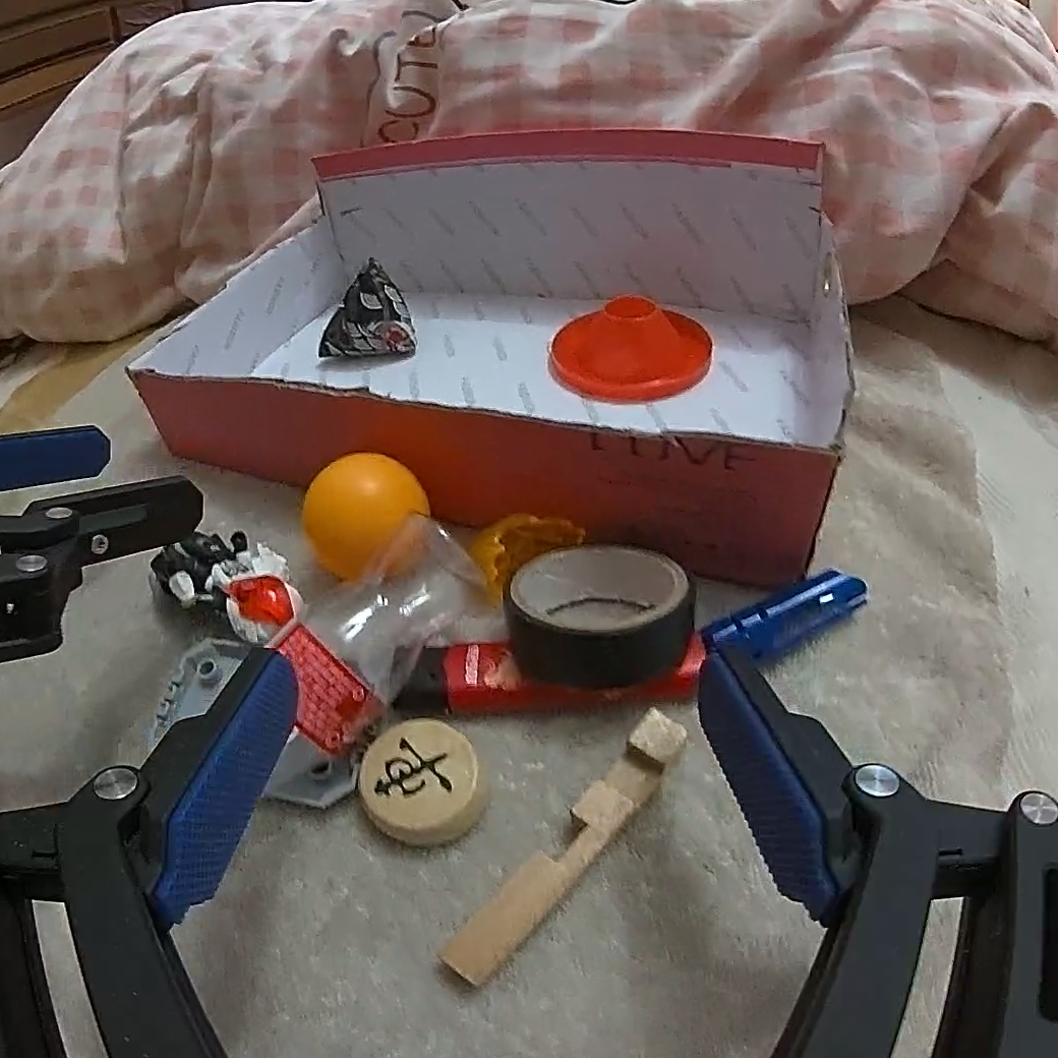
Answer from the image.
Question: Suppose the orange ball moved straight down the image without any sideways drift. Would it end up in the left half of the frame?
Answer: Yes.

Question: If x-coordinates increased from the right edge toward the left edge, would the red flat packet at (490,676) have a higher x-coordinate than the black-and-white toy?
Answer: No.

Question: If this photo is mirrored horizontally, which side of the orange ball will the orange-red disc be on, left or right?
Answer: Left.

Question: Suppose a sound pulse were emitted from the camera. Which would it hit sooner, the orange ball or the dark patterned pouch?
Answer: The orange ball.

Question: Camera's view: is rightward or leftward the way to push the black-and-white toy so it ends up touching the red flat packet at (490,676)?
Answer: Rightward.

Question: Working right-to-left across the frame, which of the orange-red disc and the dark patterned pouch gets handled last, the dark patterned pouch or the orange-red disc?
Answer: The dark patterned pouch.

